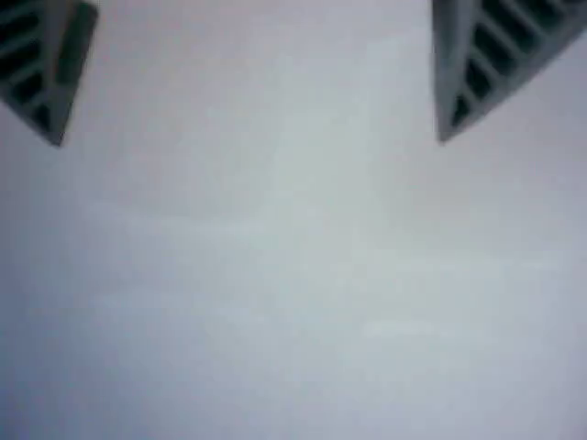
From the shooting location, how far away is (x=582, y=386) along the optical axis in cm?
18.6

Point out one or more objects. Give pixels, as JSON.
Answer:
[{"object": "white paper", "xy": [276, 293]}]
